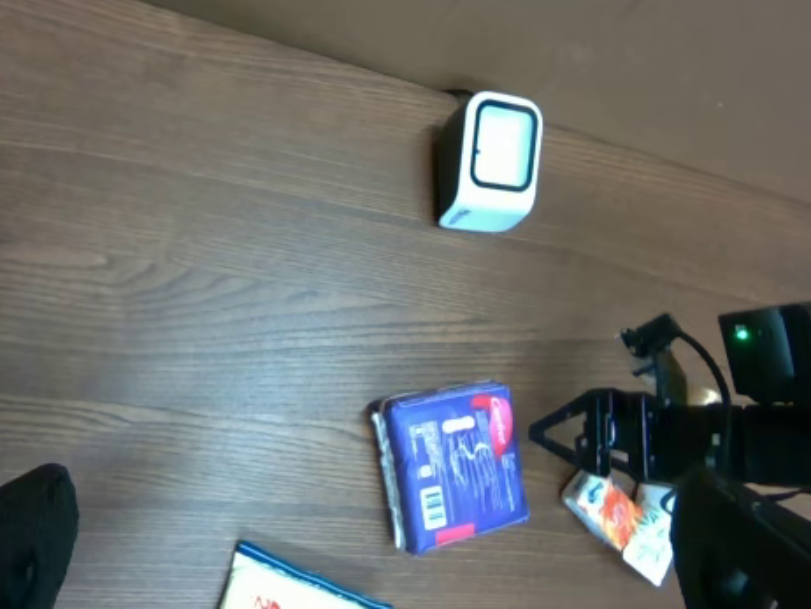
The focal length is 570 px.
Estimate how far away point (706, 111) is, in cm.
65.9
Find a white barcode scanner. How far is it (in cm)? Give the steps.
Location: (488, 146)
Endpoints: (480, 230), (494, 92)
Apparent span = sqrt((494 - 480)^2 + (230 - 92)^2) = 139 px
True span: about 13.7 cm
Distance from the camera = focal length * true span / apparent span = 570 * 13.7 / 139 = 56.2 cm
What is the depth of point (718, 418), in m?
0.41
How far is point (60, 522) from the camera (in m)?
0.09
